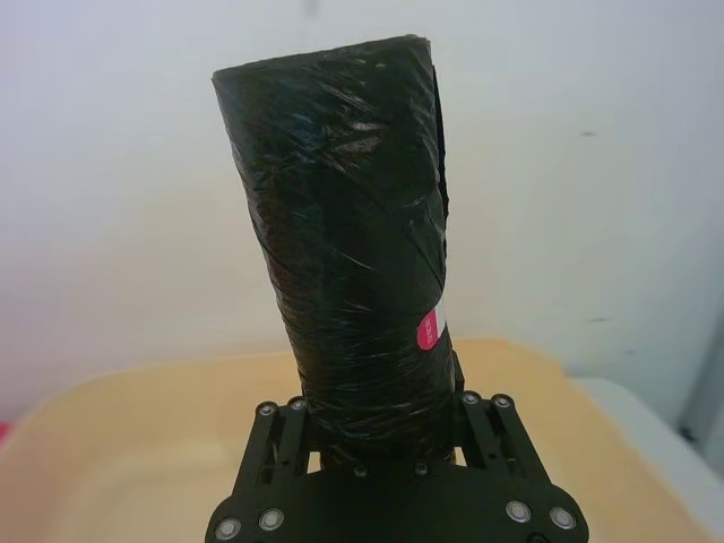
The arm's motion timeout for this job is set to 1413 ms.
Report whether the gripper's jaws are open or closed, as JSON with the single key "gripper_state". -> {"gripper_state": "open"}
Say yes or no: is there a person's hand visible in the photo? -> No, no hand is visible.
what is distance of the surface at [668, 57] to the camera -> 31.5 centimeters.
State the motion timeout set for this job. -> The motion timeout is set to 1413 ms.
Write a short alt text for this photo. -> Gripper holding a black plastic-wrapped roll
